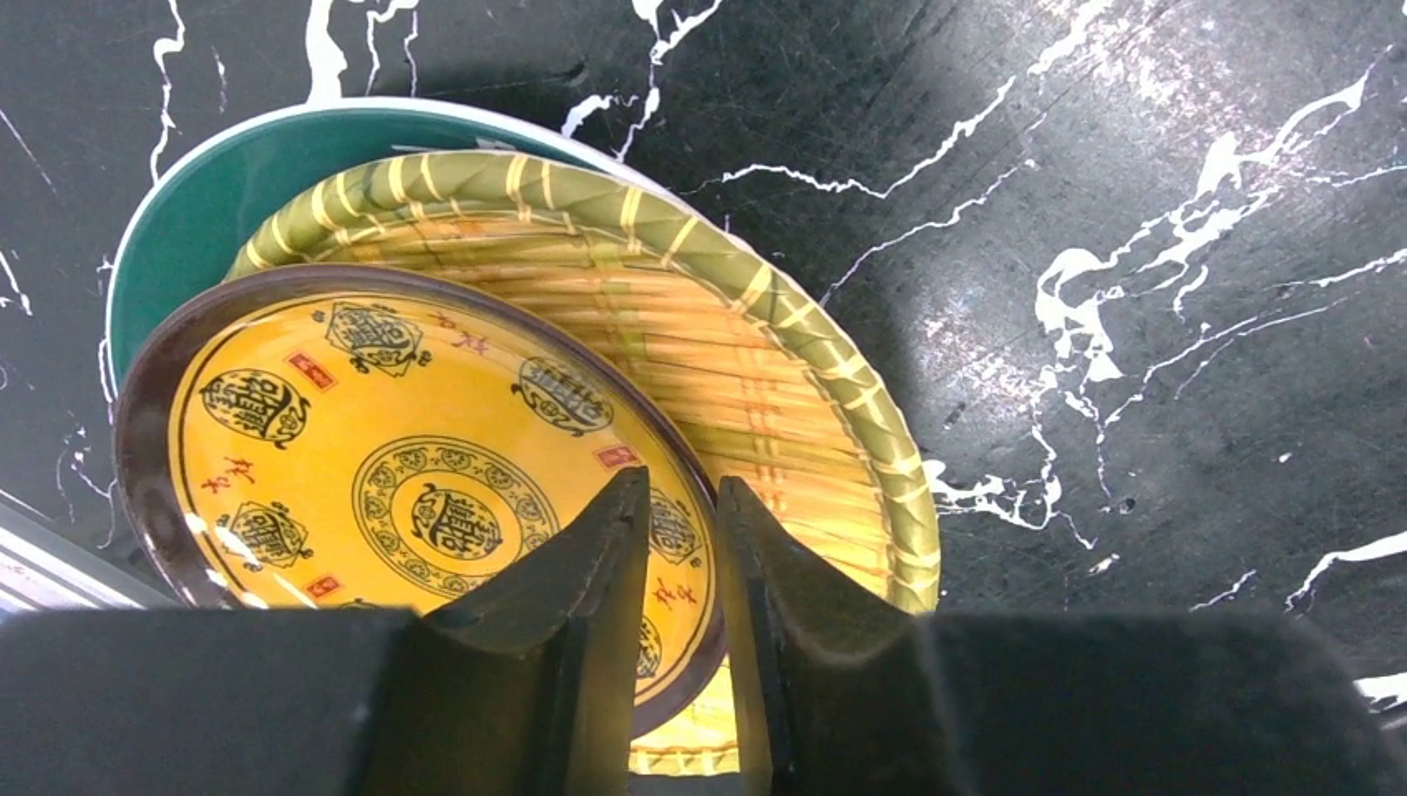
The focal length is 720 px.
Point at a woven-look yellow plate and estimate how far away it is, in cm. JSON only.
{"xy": [520, 224], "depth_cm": 12.1}
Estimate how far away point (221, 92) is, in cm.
15.9
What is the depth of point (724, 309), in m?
0.122
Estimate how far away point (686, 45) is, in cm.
13.4
